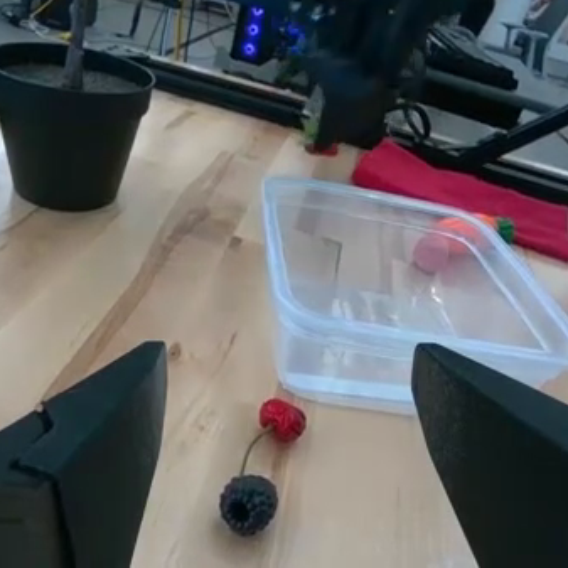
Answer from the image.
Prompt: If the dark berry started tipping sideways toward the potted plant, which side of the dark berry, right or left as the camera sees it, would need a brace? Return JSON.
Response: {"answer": "left"}

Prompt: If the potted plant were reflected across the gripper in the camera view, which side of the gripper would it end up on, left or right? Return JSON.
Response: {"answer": "right"}

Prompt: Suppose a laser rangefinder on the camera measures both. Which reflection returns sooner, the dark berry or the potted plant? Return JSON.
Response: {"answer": "the dark berry"}

